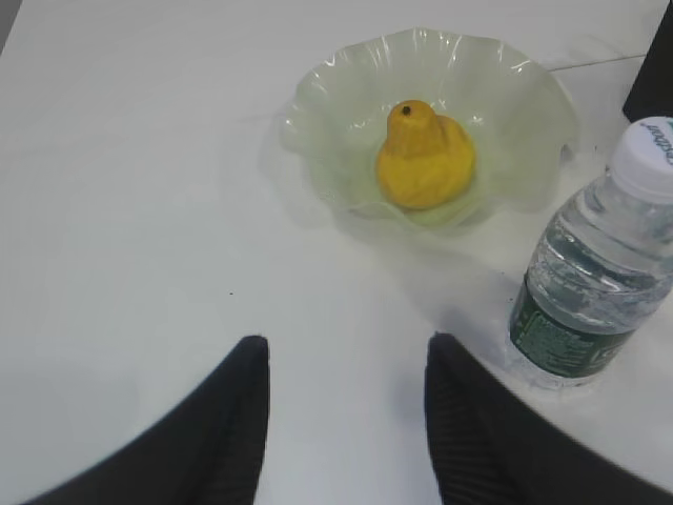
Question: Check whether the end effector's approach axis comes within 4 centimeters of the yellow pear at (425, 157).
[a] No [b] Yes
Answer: [a]

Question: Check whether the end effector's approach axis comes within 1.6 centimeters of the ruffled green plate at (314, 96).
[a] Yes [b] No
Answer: [b]

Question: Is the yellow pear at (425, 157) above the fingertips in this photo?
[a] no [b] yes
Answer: [b]

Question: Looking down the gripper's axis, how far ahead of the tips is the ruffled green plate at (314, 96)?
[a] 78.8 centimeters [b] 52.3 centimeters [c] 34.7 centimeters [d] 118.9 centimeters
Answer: [c]

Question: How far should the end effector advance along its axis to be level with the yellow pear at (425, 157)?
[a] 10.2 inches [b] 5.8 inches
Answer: [a]

